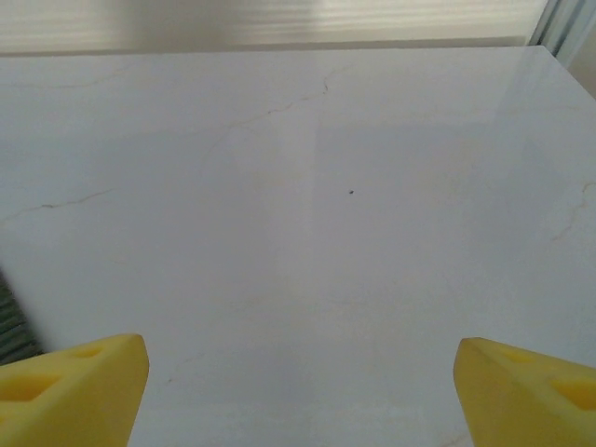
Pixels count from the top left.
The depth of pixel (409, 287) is 208 millimeters.
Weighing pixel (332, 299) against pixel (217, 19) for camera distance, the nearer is pixel (332, 299).
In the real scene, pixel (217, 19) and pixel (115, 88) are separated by 135 millimeters, point to point.
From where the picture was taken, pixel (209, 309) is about 201 millimeters away.
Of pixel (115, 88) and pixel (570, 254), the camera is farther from pixel (115, 88).
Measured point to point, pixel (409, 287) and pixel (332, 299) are 44 millimeters apart.
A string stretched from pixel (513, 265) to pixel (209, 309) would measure 179 millimeters.
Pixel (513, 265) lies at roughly 216 millimeters from the camera.
